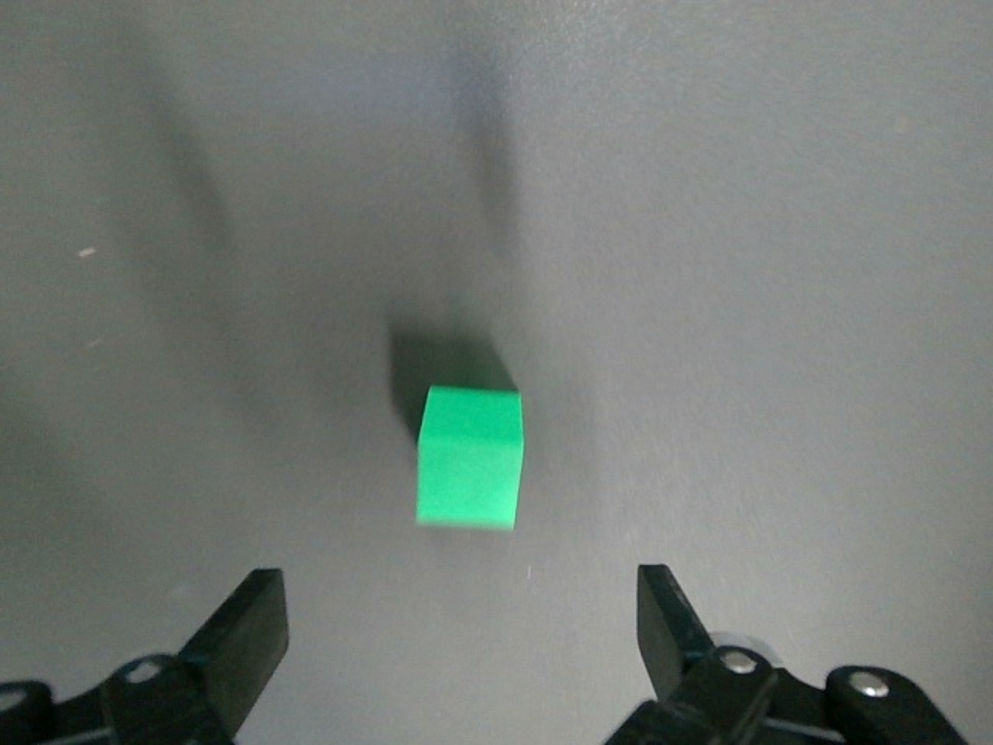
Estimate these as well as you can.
Jaw opening for the green cube @ [470, 443]? Use centimeters. A rough figure will do. Digits only.
3
